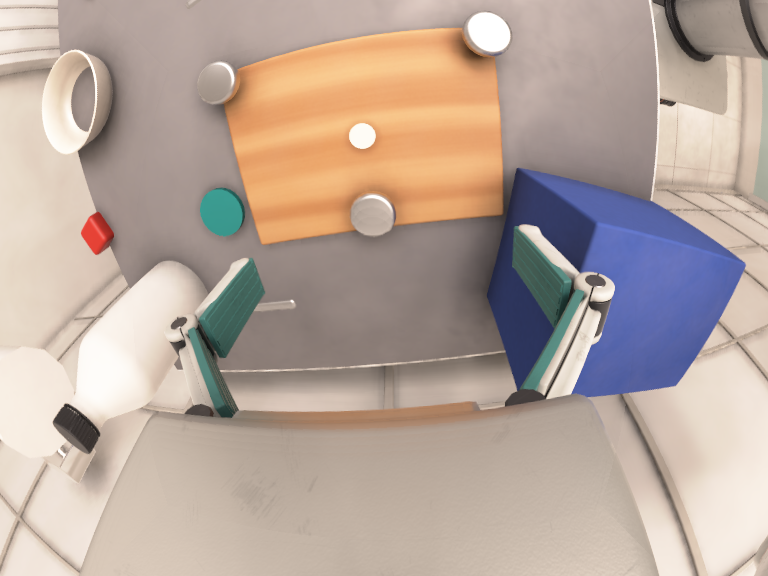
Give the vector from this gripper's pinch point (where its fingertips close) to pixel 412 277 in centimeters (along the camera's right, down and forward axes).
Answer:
(2.8, 0.6, 12.8)

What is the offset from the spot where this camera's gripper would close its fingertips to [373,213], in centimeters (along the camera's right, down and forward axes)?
(-0.7, -4.1, 6.6)

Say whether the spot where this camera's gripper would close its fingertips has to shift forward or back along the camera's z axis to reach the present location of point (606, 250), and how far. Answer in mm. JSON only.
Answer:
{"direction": "back", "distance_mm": 37}

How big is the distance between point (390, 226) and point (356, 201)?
3.2cm

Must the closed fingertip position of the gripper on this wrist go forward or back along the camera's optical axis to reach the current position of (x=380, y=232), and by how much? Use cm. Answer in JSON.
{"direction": "forward", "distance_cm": 7.4}

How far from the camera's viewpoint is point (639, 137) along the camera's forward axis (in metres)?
0.210

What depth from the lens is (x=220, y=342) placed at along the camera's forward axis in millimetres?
132

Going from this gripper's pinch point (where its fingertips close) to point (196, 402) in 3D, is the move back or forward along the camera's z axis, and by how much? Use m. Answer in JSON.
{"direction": "back", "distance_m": 0.081}

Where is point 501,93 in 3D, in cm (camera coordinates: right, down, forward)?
(9.2, -15.3, 20.8)

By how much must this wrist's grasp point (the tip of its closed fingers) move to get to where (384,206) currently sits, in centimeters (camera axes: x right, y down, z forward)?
(0.2, -4.5, 6.2)

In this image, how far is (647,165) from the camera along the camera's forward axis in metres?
0.223

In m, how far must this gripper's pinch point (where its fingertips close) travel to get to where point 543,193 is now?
0.119

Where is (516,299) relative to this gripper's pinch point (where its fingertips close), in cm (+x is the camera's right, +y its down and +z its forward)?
(10.1, 2.4, 5.6)

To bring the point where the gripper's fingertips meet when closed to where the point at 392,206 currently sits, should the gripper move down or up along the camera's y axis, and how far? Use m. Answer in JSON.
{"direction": "up", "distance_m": 0.046}

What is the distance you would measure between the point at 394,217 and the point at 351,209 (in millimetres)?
33

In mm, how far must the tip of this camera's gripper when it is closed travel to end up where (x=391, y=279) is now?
130

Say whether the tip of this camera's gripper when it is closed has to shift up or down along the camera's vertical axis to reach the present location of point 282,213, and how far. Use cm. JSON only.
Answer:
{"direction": "up", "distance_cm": 4.9}

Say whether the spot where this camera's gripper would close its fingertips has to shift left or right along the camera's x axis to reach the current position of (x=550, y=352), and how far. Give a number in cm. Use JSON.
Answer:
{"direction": "right", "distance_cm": 4.9}

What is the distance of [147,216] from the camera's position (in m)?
0.267

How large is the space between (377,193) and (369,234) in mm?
33
